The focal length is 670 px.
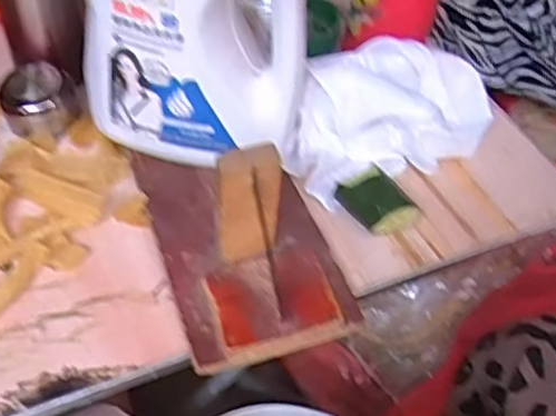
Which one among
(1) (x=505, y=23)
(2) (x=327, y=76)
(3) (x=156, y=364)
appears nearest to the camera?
(3) (x=156, y=364)

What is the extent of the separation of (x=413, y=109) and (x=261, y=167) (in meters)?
0.174

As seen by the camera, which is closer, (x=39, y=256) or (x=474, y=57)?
(x=39, y=256)

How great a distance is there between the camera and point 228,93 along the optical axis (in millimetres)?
481

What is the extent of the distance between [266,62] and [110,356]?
0.240 metres

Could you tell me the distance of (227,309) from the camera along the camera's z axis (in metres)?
0.439

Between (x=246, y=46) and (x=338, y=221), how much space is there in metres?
0.152

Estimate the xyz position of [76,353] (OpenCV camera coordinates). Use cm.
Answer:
(-13.2, 9.5, 43.9)

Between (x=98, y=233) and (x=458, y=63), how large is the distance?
0.337 metres

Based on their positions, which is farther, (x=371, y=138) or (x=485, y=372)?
(x=371, y=138)

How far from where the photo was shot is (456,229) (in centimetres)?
53.4

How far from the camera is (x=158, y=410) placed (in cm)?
76.3

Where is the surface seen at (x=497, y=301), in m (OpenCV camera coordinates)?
(0.321, 0.138, 0.982)

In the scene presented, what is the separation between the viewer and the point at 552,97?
1.033 m

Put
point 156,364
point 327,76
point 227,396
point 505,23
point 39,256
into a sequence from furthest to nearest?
point 505,23 > point 227,396 > point 327,76 > point 39,256 > point 156,364

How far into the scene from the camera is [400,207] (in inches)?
19.63

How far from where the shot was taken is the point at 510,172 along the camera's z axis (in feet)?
1.907

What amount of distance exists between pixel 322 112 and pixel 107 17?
192mm

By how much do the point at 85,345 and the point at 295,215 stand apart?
0.591ft

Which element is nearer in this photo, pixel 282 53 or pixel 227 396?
pixel 282 53

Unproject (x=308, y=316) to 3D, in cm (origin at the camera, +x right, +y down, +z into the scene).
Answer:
(2.0, 7.2, 44.1)

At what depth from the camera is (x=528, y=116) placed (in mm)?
1245

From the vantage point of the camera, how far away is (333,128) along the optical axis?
1.860 ft
